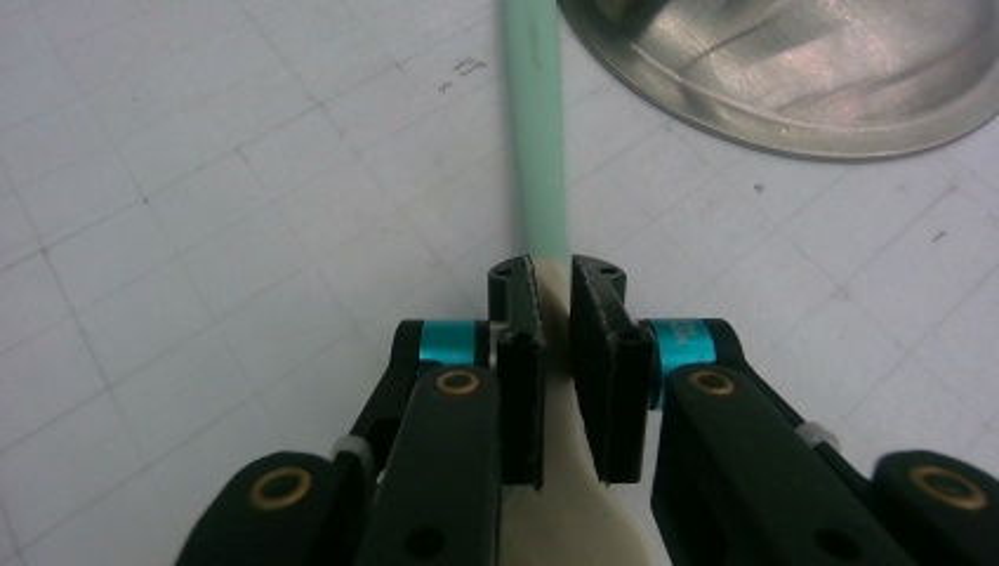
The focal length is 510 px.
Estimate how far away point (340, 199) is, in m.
0.12
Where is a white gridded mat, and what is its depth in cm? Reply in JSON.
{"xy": [177, 237], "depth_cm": 11.9}
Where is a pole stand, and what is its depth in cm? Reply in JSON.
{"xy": [799, 81], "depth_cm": 13.8}
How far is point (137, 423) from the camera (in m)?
0.10
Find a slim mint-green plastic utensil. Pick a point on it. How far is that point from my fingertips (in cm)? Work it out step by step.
Where the fingertips would meet: pixel (539, 312), depth ≈ 11.2 cm
Slim mint-green plastic utensil: pixel (536, 142), depth ≈ 13.2 cm
Forward = object depth - fingertip depth = 13.2 - 11.2 = 2.0 cm
Right of the fingertips ≈ 0.1 cm
Down from the fingertips ≈ -4.2 cm
Distance = √(forward² + right² + down²) = √(2.0² + 0.1² + (-4.2)²) = 4.7 cm
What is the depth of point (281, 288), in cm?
11.5
